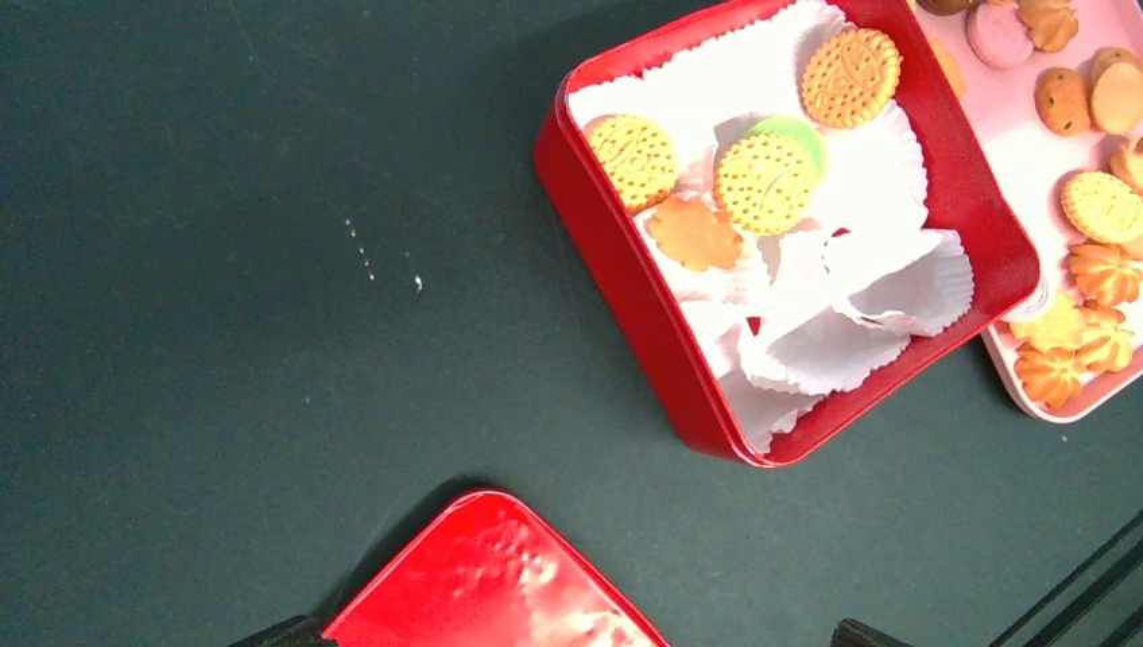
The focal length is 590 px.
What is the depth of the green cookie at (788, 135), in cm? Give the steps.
Physical span ~ 3.7 cm
Edges: (763, 120), (827, 160)
Span in the image = sqrt((827 - 763)**2 + (160 - 120)**2) = 75 px
Distance from the camera = focal length * physical span / span in the image = 590 * 3.7 / 75 = 29.1 cm
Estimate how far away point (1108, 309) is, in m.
0.347
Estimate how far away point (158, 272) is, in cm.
24.0
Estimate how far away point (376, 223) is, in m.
0.263
